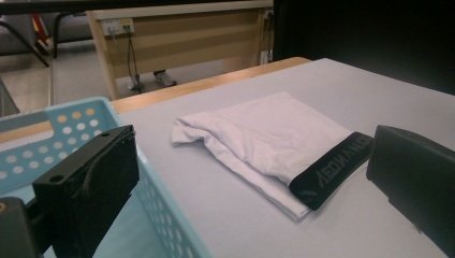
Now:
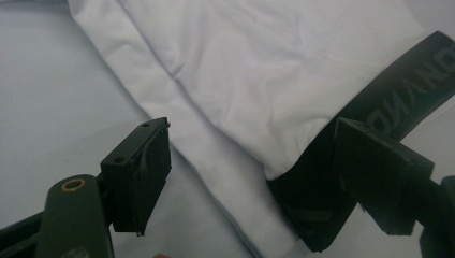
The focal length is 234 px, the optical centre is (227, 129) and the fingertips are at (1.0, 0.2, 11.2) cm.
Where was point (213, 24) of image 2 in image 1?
[255, 142]
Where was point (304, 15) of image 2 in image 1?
[292, 134]
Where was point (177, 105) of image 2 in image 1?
[247, 169]
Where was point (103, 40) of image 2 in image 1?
[215, 151]
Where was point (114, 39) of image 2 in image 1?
[219, 150]
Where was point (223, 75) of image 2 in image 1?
[263, 158]
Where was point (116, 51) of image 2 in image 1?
[220, 154]
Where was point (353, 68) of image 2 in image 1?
[318, 149]
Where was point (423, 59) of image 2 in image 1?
[351, 142]
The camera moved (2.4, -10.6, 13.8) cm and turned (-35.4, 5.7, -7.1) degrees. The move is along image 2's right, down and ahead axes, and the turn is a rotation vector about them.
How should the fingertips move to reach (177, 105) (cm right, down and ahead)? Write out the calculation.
Match in image 1: (247, 169)
Lens distortion: small
Corrected for the turn = (247, 169) rotated by (35.4, -5.7, 7.1) degrees = (228, 18)
Shift in y = 18 − 105 = -87 px
Pixels from centre = 18 − 129 = -111 px
Depth = (focal length × move down − pixels from centre × move ahead) ÷ shift = (234 × (-10.6) − (-111) × 13.8) ÷ (-87) = (-2480.4 − (-1531.8)) ÷ (-87) = -948.6 ÷ (-87) = 10.9 cm
Right of the camera = (x − centre x) × depth ÷ focal length = (177 − 227) × 10.9 ÷ 234 = -2.3 cm
Down from the camera = (y − centre y) × depth ÷ focal length = (105 − 129) × 10.9 ÷ 234 = -1.1 cm
Offset = (right, down, depth) − fingertips = (-2.3, -1.1, 10.9) − (1.0, 0.2, 11.2) = (-3.3, -1.3, -0.3) cm
Between the fingers? maybe
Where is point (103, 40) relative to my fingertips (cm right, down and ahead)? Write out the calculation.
Match in image 1: (215, 151)
Lens distortion: small
Corrected for the turn = (215, 151) rotated by (35.4, -5.7, 7.1) degrees = (194, -10)
Shift in x = 194 − 103 = 91 px
Pixels from centre = 194 − 227 = -33 px
Depth = (focal length × move right − pixels from centre × move ahead) ÷ shift = (234 × 2.4 − (-33) × 13.8) ÷ 91 = (561.6 − (-455.4)) ÷ 91 = 1017 ÷ 91 = 11.2 cm
Right of the camera = (x − centre x) × depth ÷ focal length = (103 − 227) × 11.2 ÷ 234 = -5.9 cm
Down from the camera = (y − centre y) × depth ÷ focal length = (40 − 129) × 11.2 ÷ 234 = -4.3 cm
Offset = (right, down, depth) − fingertips = (-5.9, -4.3, 11.2) − (1.0, 0.2, 11.2) = (-6.9, -4.5, 0.0) cm
Between the fingers? no
